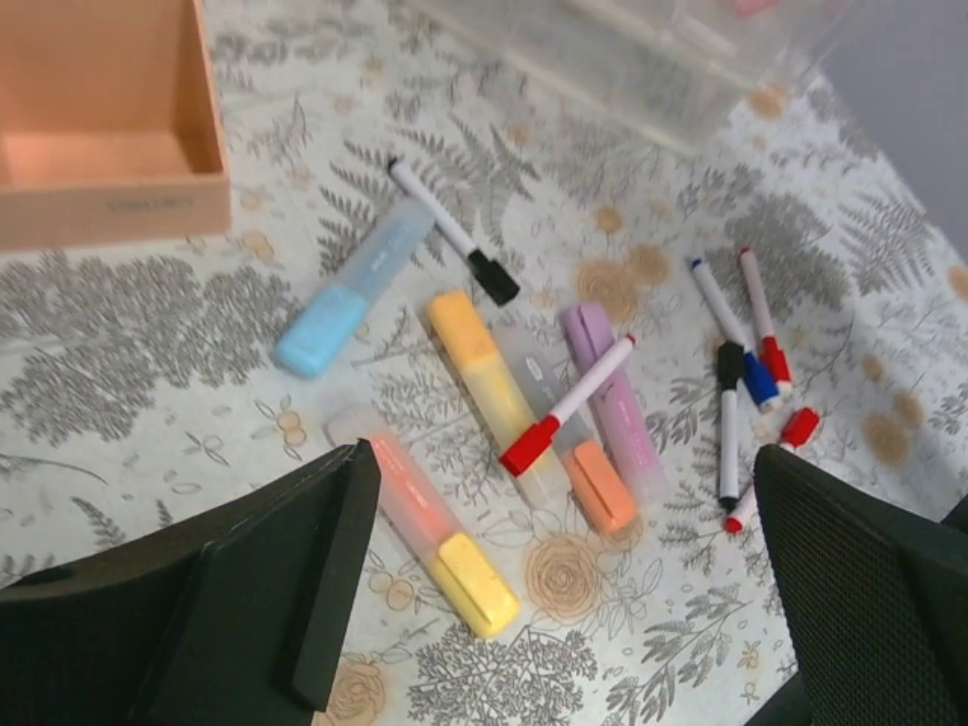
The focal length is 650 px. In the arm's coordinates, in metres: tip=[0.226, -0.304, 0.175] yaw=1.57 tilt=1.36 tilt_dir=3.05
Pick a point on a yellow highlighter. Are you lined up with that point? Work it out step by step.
Yellow highlighter: pixel (446, 548)
Spot straight below the gripper: (411, 570)
Offset right in the picture ≈ 0.011 m
Offset up in the picture ≈ 0.008 m
Picture right, in the arm's axes = (cos(yaw), sin(yaw)) = (cos(1.57), sin(1.57)) = (0.001, 1.000)
Picture up, in the arm's axes = (-sin(yaw), cos(yaw)) = (-1.000, 0.001)
Move = offset right · picture right + offset up · picture up = 0.011 · (0.001, 1.000) + 0.008 · (-1.000, 0.001) = (-0.008, 0.011) m
Goal = tip + move = (0.226, -0.304) + (-0.008, 0.011) = (0.218, -0.293) m
Length of the move = √((-0.008)² + 0.011²) = 0.014 m
Lined up (within 0.02 m)? 0.014 < 0.02, so yes
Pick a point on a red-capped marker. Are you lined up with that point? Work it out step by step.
Red-capped marker: pixel (530, 445)
Spot straight below the gripper: (411, 570)
Offset right in the picture ≈ 0.043 m
Offset up in the picture ≈ 0.056 m
Picture right, in the arm's axes = (cos(yaw), sin(yaw)) = (cos(1.57), sin(1.57)) = (0.001, 1.000)
Picture up, in the arm's axes = (-sin(yaw), cos(yaw)) = (-1.000, 0.001)
Move = offset right · picture right + offset up · picture up = 0.043 · (0.001, 1.000) + 0.056 · (-1.000, 0.001) = (-0.056, 0.043) m
Goal = tip + move = (0.226, -0.304) + (-0.056, 0.043) = (0.170, -0.261) m
Length of the move = √((-0.056)² + 0.043²) = 0.071 m
Lined up (within 0.02 m)? 0.071 ≥ 0.02, so no
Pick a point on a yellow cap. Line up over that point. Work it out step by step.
Yellow cap: pixel (449, 310)
Spot straight below the gripper: (411, 570)
Offset right in the picture ≈ 0.001 m
Offset up in the picture ≈ 0.124 m
Picture right, in the arm's axes = (cos(yaw), sin(yaw)) = (cos(1.57), sin(1.57)) = (0.001, 1.000)
Picture up, in the arm's axes = (-sin(yaw), cos(yaw)) = (-1.000, 0.001)
Move = offset right · picture right + offset up · picture up = 0.001 · (0.001, 1.000) + 0.124 · (-1.000, 0.001) = (-0.124, 0.001) m
Goal = tip + move = (0.226, -0.304) + (-0.124, 0.001) = (0.102, -0.303) m
Length of the move = √((-0.124)² + 0.001²) = 0.124 m
Already lined up (within 0.02 m)? 0.124 ≥ 0.02, so no
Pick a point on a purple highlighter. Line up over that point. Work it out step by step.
Purple highlighter: pixel (623, 431)
Spot straight below the gripper: (411, 570)
Offset right in the picture ≈ 0.100 m
Offset up in the picture ≈ 0.077 m
Picture right, in the arm's axes = (cos(yaw), sin(yaw)) = (cos(1.57), sin(1.57)) = (0.001, 1.000)
Picture up, in the arm's axes = (-sin(yaw), cos(yaw)) = (-1.000, 0.001)
Move = offset right · picture right + offset up · picture up = 0.100 · (0.001, 1.000) + 0.077 · (-1.000, 0.001) = (-0.077, 0.100) m
Goal = tip + move = (0.226, -0.304) + (-0.077, 0.100) = (0.149, -0.204) m
Length of the move = √((-0.077)² + 0.100²) = 0.126 m
Already lined up (within 0.02 m)? 0.126 ≥ 0.02, so no
